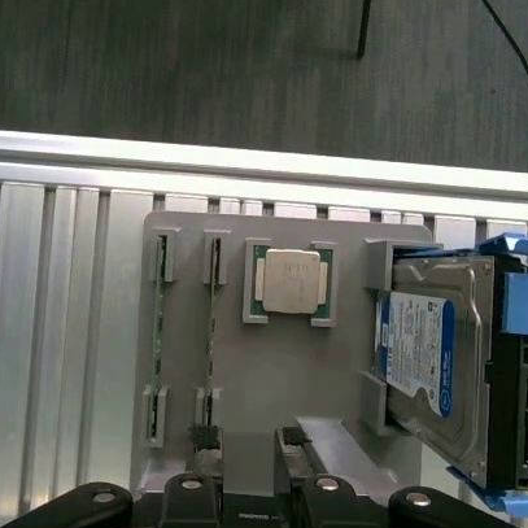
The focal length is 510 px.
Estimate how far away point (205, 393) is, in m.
0.347
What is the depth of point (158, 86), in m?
1.218
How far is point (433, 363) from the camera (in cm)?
26.8
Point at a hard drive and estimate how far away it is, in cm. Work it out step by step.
Pixel: (459, 375)
Edges: (452, 465), (460, 255)
Size in the image = √((460 − 452)² + (465 − 255)²) = 210 px
True size ≈ 10.1 cm
Depth = focal length × true size / size in the image = 510 × 10.1 / 210 = 24.5 cm
